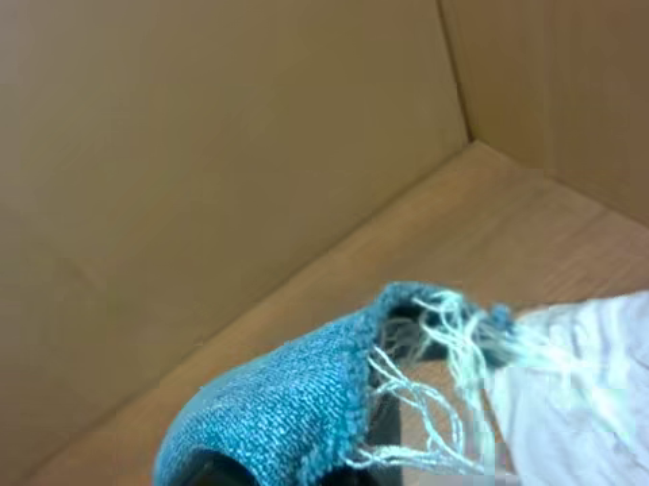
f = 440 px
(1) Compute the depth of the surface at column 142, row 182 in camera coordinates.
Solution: 22.4 in
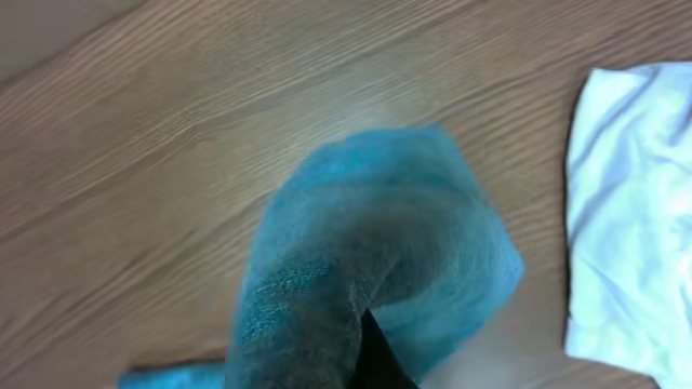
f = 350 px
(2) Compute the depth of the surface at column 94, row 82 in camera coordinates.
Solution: 15.8 in
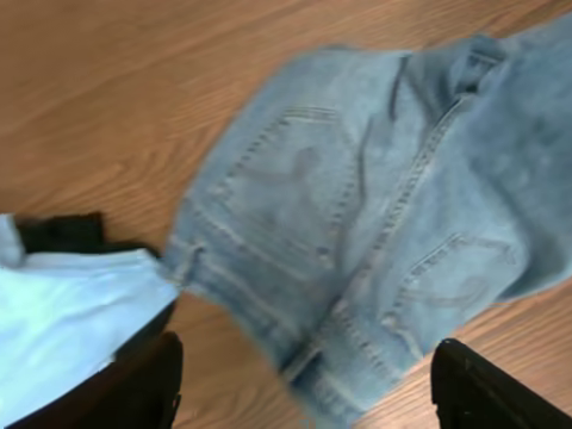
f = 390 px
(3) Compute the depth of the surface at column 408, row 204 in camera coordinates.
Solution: 16.1 in
